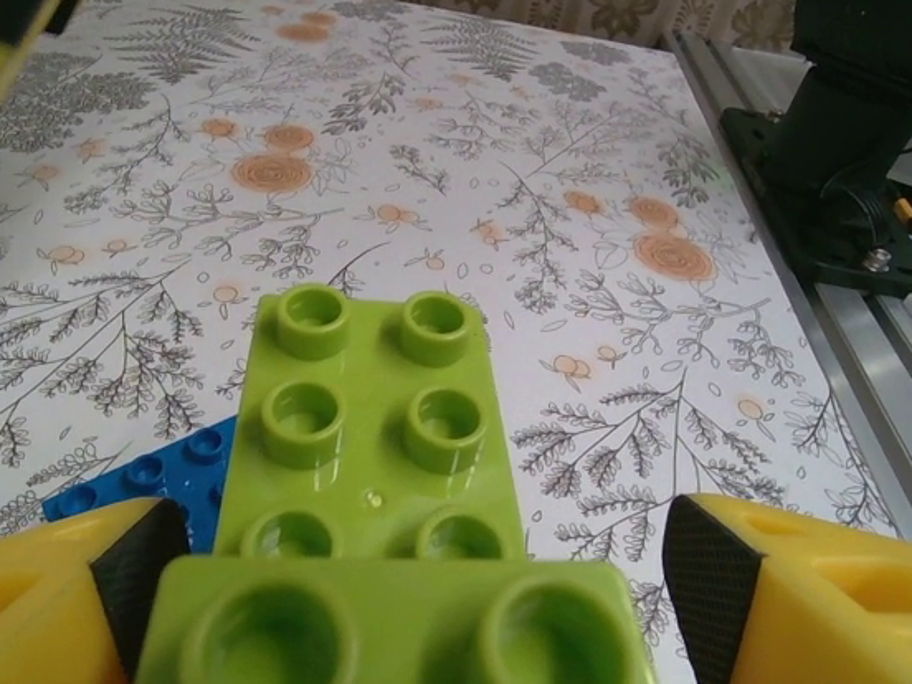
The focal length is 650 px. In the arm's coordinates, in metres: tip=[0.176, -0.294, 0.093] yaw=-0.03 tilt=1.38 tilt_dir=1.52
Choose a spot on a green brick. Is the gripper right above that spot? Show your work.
Green brick: pixel (390, 622)
Where the gripper would land: (424, 527)
Offset right in the image ≈ -0.007 m
Offset up in the image ≈ -0.028 m
Image right, in the arm's axes = (cos(yaw), sin(yaw)) = (cos(-0.03), sin(-0.03)) = (1.000, -0.030)
Image up, in the arm's axes = (-sin(yaw), cos(yaw)) = (0.030, 1.000)
Move = offset right × image right + offset up × image up = -0.007 × (1.000, -0.030) + (-0.028) × (0.030, 1.000) = (-0.008, -0.028) m
Target = tip + move = (0.176, -0.294) + (-0.008, -0.028) = (0.168, -0.322) m
Distance to move = √((-0.008)² + (-0.028)²) = 0.029 m
Lined up (within 0.02 m)? 0.029 ≥ 0.02, so no
